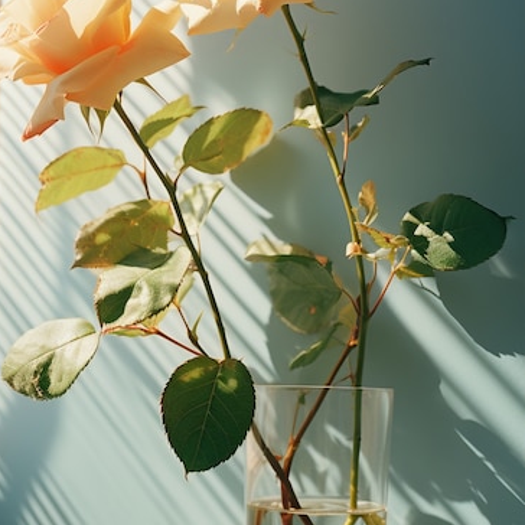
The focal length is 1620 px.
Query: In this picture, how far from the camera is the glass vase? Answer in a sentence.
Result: In camera coordinates, the glass vase has a depth of 85.4 centimetres.
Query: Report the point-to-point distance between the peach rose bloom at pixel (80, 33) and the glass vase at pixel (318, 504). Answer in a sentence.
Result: As the crow flies, the peach rose bloom at pixel (80, 33) to the glass vase at pixel (318, 504) is 27.6 centimetres.
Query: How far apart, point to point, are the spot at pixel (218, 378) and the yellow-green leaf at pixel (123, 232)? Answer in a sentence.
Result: From the spot at pixel (218, 378) to the yellow-green leaf at pixel (123, 232) it is 11.3 centimetres.
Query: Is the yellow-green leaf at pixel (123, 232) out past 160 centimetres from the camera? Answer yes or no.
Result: No
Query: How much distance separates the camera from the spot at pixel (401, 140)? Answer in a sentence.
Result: The depth at the spot at pixel (401, 140) is 95.8 centimetres.
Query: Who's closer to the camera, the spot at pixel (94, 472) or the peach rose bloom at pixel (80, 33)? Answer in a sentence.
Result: Looking at the spot at pixel (94, 472) and the peach rose bloom at pixel (80, 33), the camera sits closer to the peach rose bloom at pixel (80, 33).
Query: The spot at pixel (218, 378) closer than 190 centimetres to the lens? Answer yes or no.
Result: Yes
